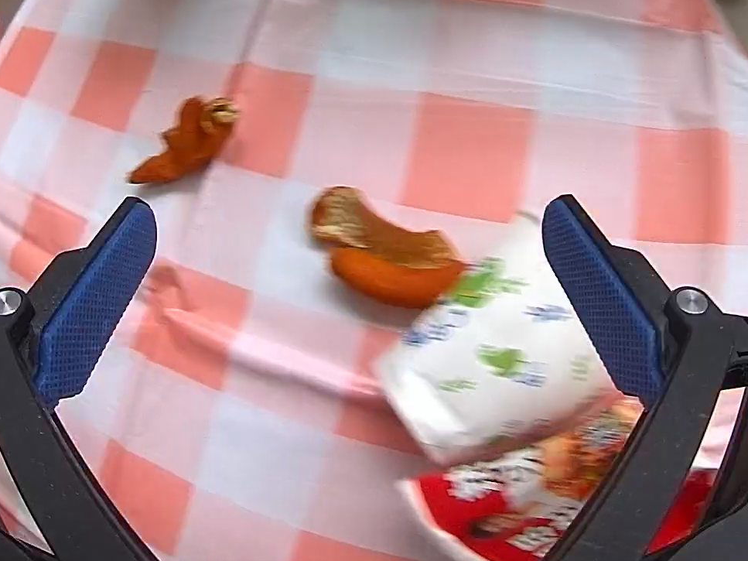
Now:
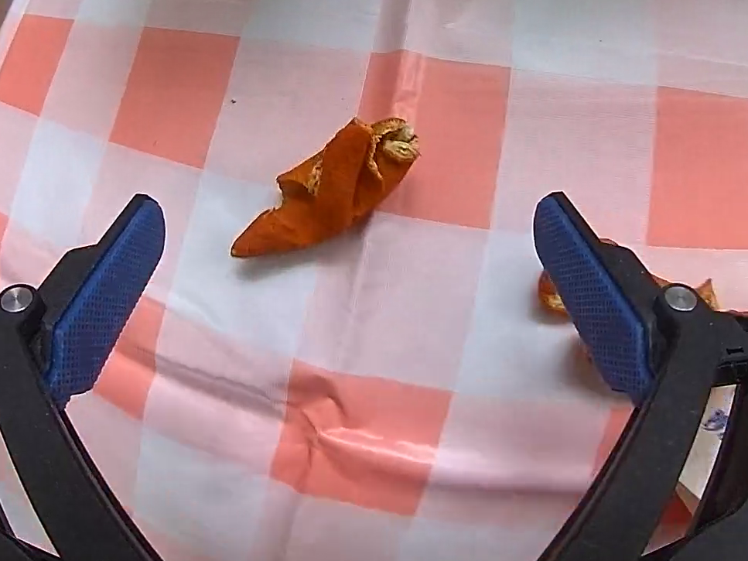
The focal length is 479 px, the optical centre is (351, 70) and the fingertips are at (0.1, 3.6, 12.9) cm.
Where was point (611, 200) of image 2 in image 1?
[374, 170]
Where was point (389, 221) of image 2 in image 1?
[220, 167]
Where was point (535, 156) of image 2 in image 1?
[323, 134]
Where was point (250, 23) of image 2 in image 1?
[165, 41]
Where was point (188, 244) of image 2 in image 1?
[108, 179]
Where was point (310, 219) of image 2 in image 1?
[174, 161]
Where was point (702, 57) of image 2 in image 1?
[471, 73]
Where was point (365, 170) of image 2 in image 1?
[199, 127]
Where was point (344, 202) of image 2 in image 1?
[189, 148]
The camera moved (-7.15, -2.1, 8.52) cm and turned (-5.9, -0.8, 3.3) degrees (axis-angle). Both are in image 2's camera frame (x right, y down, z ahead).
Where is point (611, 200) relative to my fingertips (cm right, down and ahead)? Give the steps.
Same point in image 1: (374, 170)
Lens distortion: too large to triangulate
Depth ≈ 13.8 cm
Right of the camera ≈ 8.6 cm
Down from the camera ≈ 4.3 cm
Offset = (right, down, depth) - fingertips = (8.6, 4.3, 13.8) - (0.1, 3.6, 12.9) = (8.5, 0.7, 0.9) cm
Between the fingers? no
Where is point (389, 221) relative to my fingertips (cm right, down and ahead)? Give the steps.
Same point in image 1: (220, 167)
Lens distortion: small
Without the rotation = (220, 167) rotated by (5.9, 0.8, -3.3) degrees = (233, 123)
Shift in x = 233 - 389 = -156 px
Pixels from centre = 233 - 351 = -118 px
Depth = (focal length · move right - pixels from centre · move ahead) / shift = (479 · (-7.15) - (-118) · 8.52) / (-156) = (-3424.85 - (-1005.36)) / (-156) = -2419.49 / (-156) = 15.5 cm
Right of the camera ≈ 1.3 cm
Down from the camera ≈ 5.0 cm
Offset = (right, down, depth) - fingertips = (1.3, 5.0, 15.5) - (0.1, 3.6, 12.9) = (1.2, 1.4, 2.6) cm
Between the fingers? no
